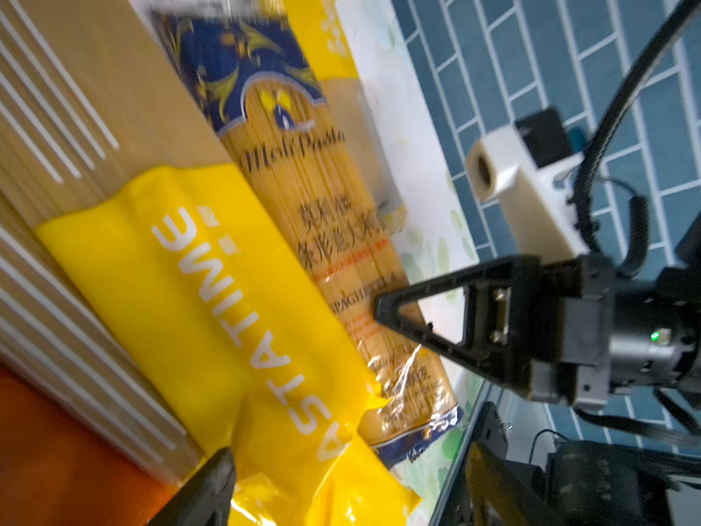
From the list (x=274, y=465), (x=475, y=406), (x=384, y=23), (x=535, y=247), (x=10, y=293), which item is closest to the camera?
(x=10, y=293)

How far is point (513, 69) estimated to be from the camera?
0.445 metres

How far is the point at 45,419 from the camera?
0.304ft

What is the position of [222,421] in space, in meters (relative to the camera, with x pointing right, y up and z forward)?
(-0.053, -0.062, 0.119)

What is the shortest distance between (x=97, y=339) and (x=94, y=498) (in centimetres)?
4.9

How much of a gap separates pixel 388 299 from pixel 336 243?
42mm

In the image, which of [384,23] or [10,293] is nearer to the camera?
[10,293]

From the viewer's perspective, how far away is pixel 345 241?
0.171m

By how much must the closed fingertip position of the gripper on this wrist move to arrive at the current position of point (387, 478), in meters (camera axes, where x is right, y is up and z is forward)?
(0.024, -0.061, 0.077)

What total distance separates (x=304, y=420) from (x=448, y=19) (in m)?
0.560

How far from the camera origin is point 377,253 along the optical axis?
0.180 metres

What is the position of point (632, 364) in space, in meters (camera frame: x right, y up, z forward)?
(0.128, -0.043, 0.131)

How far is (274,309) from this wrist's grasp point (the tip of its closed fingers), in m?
0.068

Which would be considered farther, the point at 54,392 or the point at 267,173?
the point at 267,173

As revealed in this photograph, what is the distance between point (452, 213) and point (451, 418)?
0.326 meters

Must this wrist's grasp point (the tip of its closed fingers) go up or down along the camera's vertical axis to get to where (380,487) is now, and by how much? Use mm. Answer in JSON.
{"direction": "down", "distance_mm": 63}

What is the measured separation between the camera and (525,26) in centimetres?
42.6

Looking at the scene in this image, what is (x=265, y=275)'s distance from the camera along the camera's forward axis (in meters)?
0.137

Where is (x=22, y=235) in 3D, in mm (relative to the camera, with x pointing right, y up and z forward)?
(-110, 9, 99)

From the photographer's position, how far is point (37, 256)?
100mm

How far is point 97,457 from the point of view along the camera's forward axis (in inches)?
3.83

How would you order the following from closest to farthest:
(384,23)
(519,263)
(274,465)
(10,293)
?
(10,293) → (274,465) → (519,263) → (384,23)

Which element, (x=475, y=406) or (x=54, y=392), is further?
(x=475, y=406)

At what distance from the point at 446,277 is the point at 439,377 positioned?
0.057 meters

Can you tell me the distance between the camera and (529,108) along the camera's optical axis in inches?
17.60

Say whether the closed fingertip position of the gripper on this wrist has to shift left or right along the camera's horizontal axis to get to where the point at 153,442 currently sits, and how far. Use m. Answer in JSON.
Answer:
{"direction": "left", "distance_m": 0.074}

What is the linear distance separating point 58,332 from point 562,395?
193 millimetres
